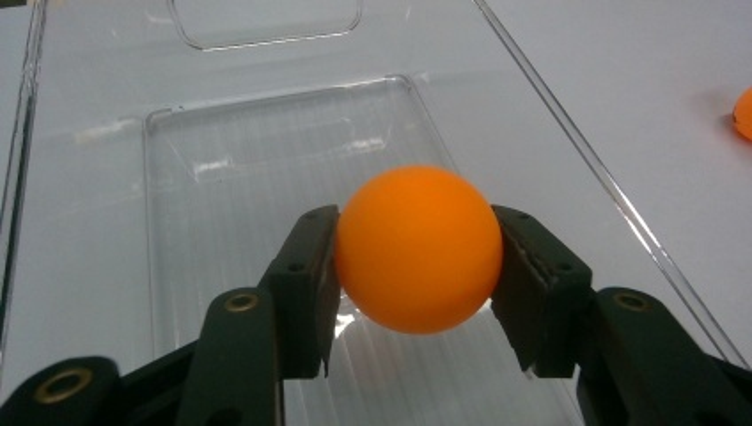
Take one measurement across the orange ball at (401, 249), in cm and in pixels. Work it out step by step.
Physical span ~ 3.6 cm
Edge pixels: (336, 249), (501, 249)
Span in the image = 501 - 336 = 165 px
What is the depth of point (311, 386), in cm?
15.1
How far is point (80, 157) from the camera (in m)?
0.193
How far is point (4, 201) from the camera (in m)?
0.178
